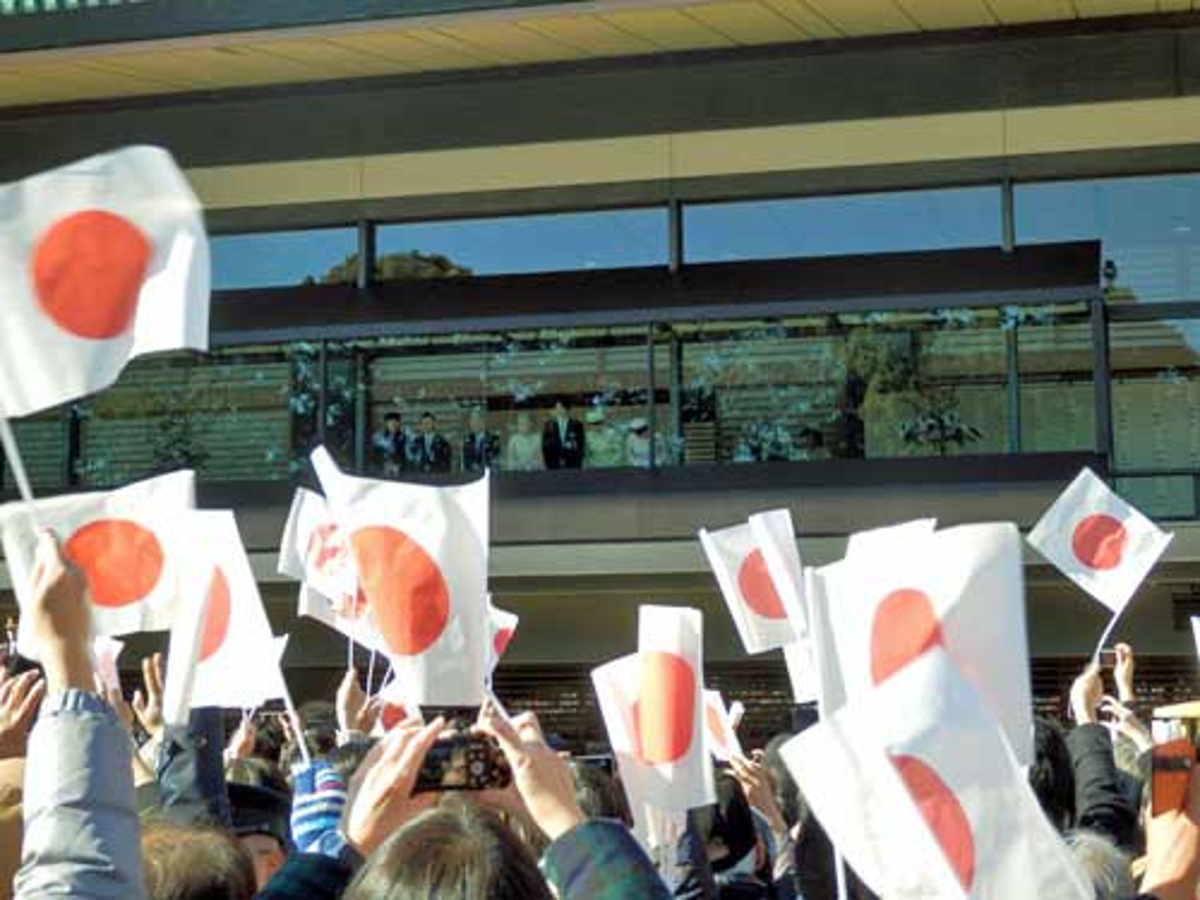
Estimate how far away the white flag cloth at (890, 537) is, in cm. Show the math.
Edges: (845, 548), (937, 523)
Actual size ≈ 34.1 cm
Size in the image = sqrt((937 - 845)^2 + (548 - 523)^2) = 95 px
Focal length ≈ 2160 px
Distance = focal length * actual size / size in the image = 2160 * 34.1 / 95 = 775.3 cm
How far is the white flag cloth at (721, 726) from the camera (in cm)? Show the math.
Edges: (707, 689), (729, 762)
Actual size ≈ 28.9 cm
Size in the image = sqrt((729 - 707)^2 + (762 - 689)^2) = 76 px
Distance = focal length * actual size / size in the image = 2160 * 28.9 / 76 = 821.4 cm
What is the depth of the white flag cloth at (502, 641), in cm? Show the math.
Edges: (491, 604), (494, 671)
Actual size ≈ 34.9 cm
Size in the image = sqrt((494 - 491)^2 + (671 - 604)^2) = 67 px
Distance = focal length * actual size / size in the image = 2160 * 34.9 / 67 = 1125.1 cm
